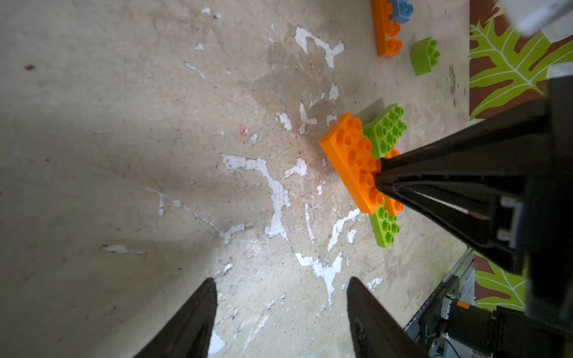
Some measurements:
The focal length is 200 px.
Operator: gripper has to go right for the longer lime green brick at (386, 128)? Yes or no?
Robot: Yes.
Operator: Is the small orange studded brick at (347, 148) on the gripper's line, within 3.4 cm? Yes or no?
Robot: No.
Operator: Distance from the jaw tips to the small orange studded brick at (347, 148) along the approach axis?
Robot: Something like 62 mm.
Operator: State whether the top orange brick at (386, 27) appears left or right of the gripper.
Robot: The top orange brick at (386, 27)? right.
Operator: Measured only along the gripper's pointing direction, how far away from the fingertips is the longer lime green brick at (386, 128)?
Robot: 123 mm from the fingertips.
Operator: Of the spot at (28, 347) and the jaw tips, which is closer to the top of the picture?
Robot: The jaw tips are nearer the top of the picture than the spot at (28, 347).
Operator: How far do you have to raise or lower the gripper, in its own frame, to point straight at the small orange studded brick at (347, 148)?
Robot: Move the gripper 44 mm up.
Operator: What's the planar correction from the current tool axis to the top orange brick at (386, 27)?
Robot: The gripper should go 110 mm right and 123 mm up.
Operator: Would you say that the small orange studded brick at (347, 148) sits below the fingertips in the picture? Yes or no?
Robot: No.
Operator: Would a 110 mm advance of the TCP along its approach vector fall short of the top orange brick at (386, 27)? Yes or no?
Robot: Yes.
